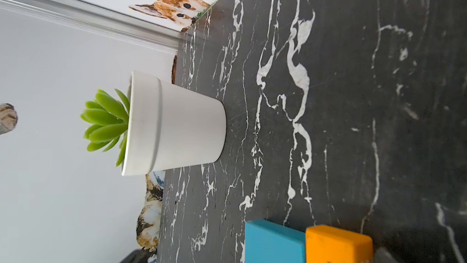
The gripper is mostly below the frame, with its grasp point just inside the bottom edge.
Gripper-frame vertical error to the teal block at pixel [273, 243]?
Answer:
2.0 centimeters down
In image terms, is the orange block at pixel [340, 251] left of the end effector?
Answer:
No
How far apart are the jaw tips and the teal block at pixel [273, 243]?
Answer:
Roughly 3.1 centimeters
